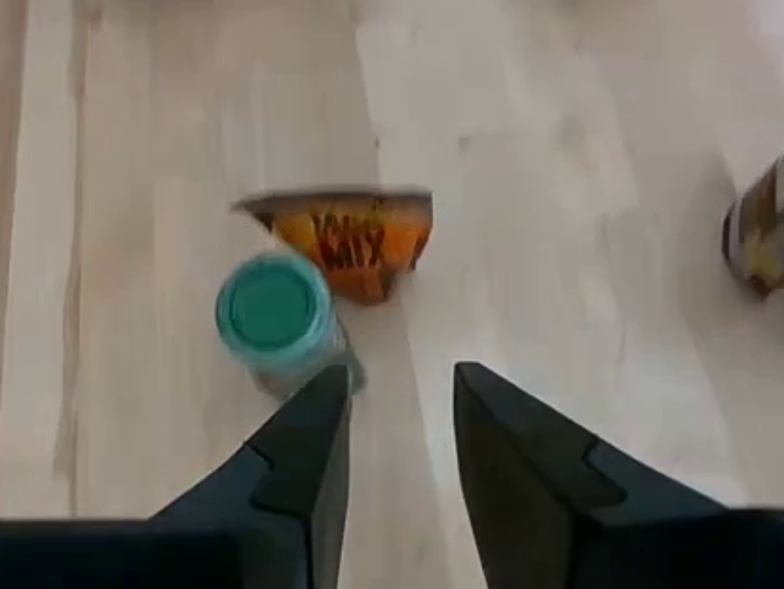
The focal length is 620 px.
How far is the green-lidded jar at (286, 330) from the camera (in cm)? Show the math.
Actual size: about 4.0 cm
Edge pixels: (234, 353), (333, 311)
Size in the image = sqrt((333 - 234)^2 + (353 - 311)^2) = 108 px
Distance = focal length * actual size / size in the image = 620 * 4.0 / 108 = 23.0 cm
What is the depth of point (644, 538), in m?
0.051
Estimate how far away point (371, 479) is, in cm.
30.7
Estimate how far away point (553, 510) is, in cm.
6.6
